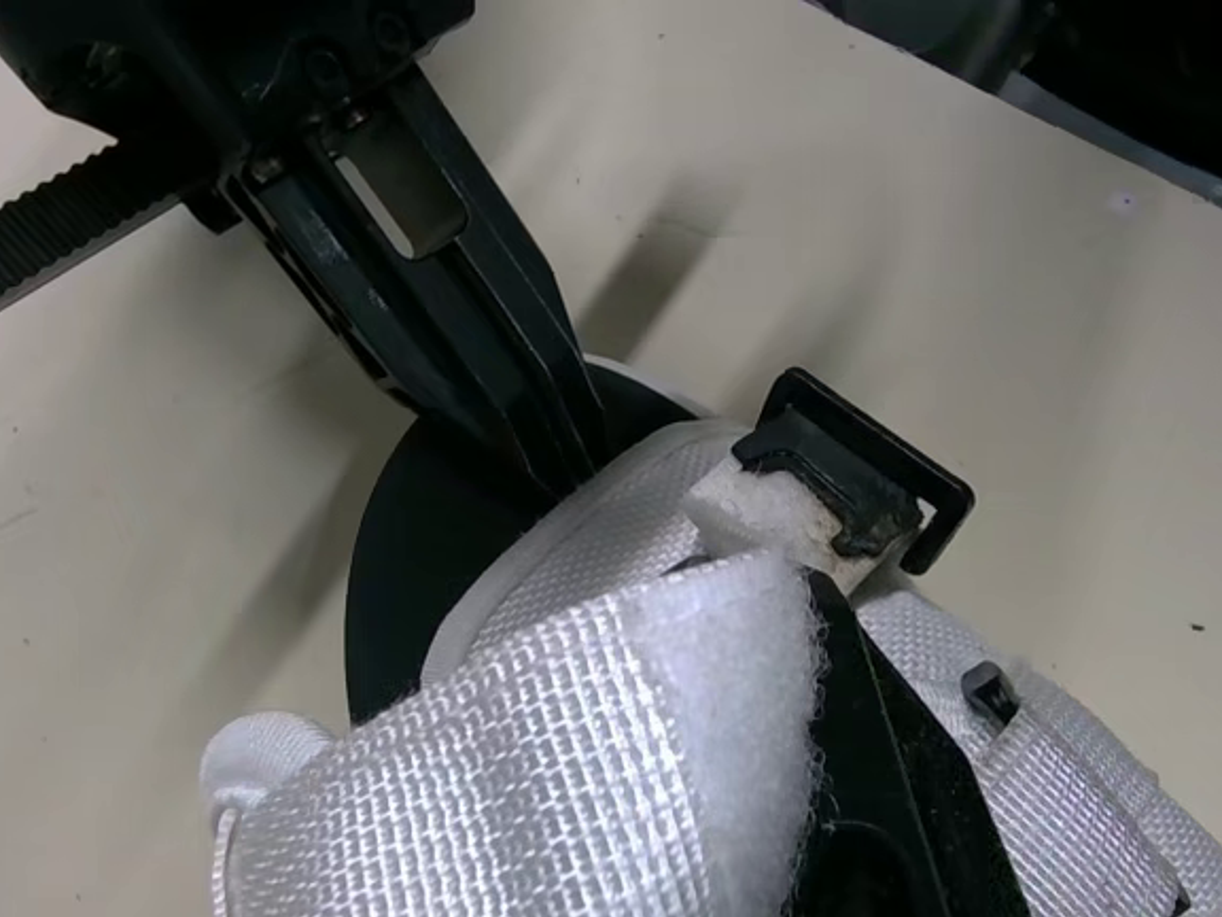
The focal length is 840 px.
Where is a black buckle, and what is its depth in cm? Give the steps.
Position in the image: (864, 472)
Edges: (760, 419), (945, 548)
Apparent span = sqrt((945 - 760)^2 + (548 - 419)^2) = 226 px
Real span ≈ 2.8 cm
Depth = focal length * real span / apparent span = 840 * 2.8 / 226 = 10.4 cm
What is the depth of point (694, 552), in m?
0.107
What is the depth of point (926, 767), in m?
0.065
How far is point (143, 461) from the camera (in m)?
0.183
